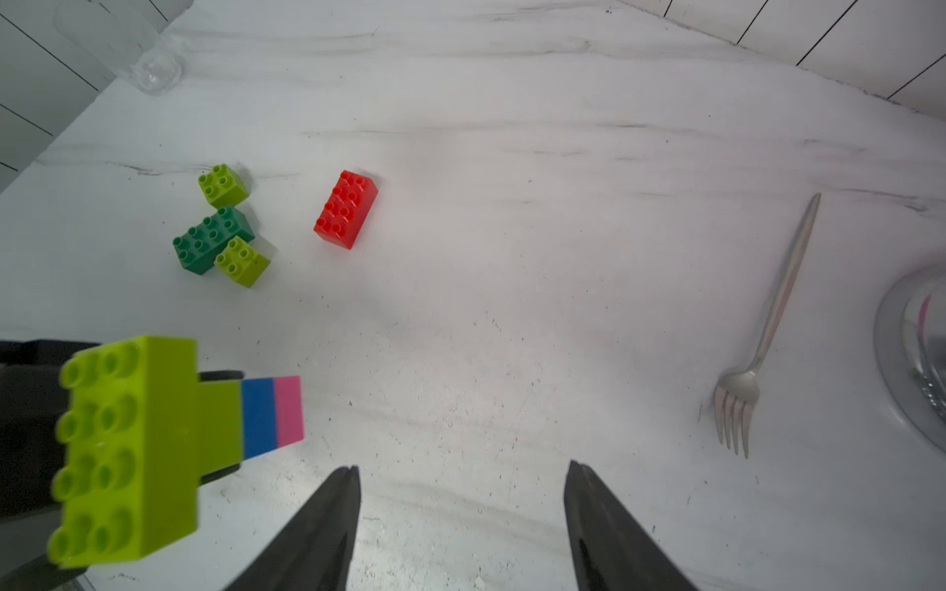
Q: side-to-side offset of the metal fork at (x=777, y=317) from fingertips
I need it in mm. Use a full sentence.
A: The horizontal offset in the image from the tool tip to the metal fork at (x=777, y=317) is 251mm to the right.
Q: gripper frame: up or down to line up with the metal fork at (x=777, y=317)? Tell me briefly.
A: Shift down.
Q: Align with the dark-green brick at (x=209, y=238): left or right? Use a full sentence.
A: To bring the tool in line with the dark-green brick at (x=209, y=238), nudge it left.
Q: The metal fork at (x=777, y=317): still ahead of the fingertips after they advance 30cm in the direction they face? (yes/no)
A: No.
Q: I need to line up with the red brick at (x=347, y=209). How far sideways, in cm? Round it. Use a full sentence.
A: The lateral offset of the red brick at (x=347, y=209) from the gripper fingertips is 11cm to the left.
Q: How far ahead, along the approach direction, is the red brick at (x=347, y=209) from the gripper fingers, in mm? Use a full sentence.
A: The approach-axis offset between the TCP and the red brick at (x=347, y=209) is 242mm.
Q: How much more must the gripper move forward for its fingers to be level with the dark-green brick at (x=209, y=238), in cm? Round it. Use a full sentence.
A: Only counting the approach direction, the dark-green brick at (x=209, y=238) is forward of the fingertip plane by 24cm.
